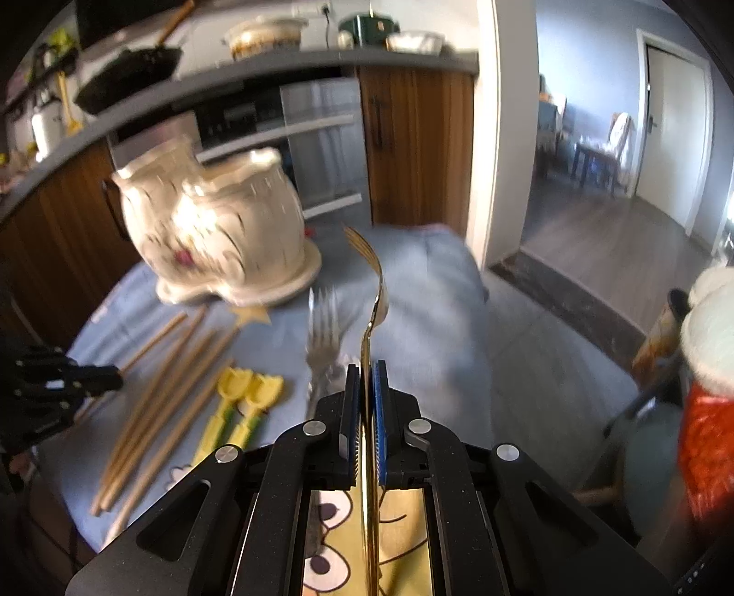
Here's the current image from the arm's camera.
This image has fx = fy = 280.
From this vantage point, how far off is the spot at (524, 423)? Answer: 59.5 cm.
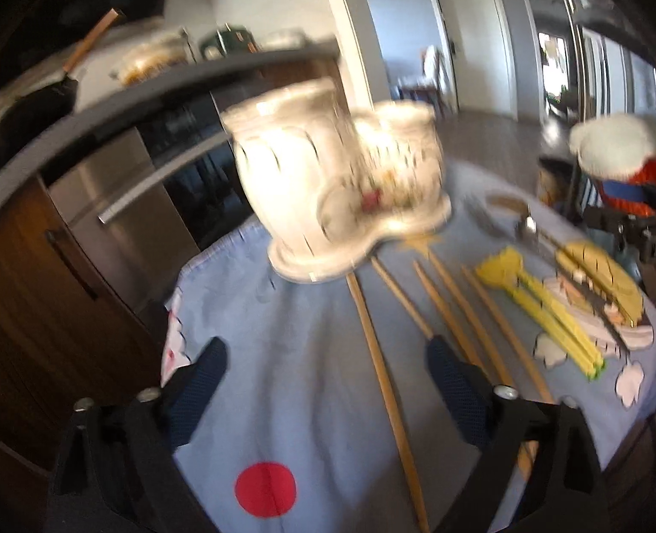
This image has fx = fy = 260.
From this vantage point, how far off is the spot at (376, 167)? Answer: 17.9 cm.
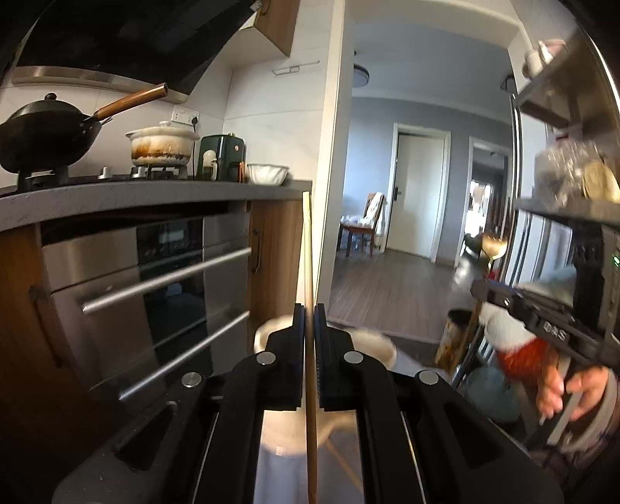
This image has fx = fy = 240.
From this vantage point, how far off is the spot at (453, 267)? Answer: 322.1 cm.
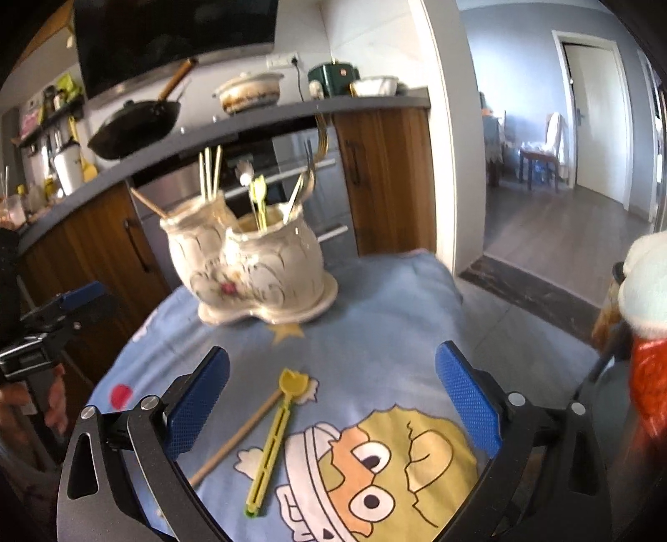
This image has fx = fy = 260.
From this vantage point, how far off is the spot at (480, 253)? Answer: 120.8 cm.
